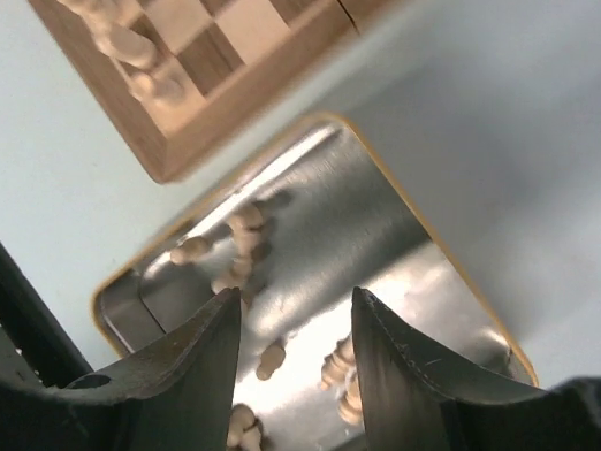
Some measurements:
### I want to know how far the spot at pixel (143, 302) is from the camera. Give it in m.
0.303

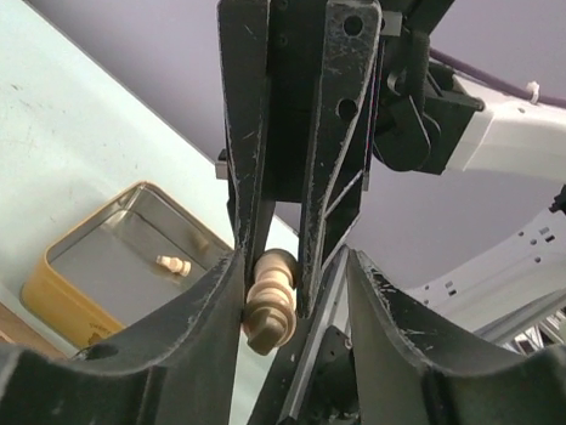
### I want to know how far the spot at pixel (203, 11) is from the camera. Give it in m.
0.736

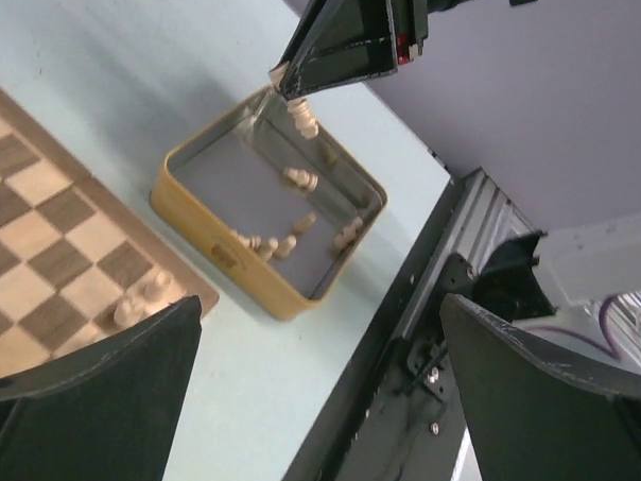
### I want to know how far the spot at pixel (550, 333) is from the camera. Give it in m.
0.587

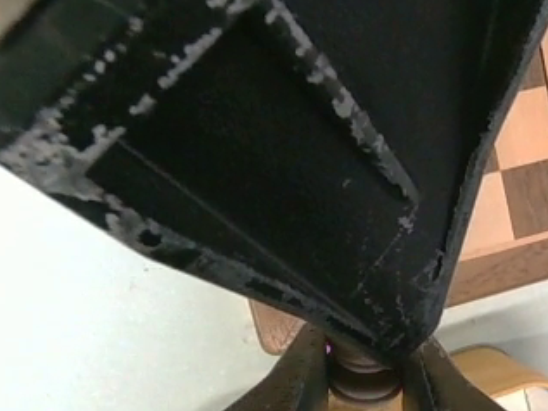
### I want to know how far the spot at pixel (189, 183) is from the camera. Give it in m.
0.071

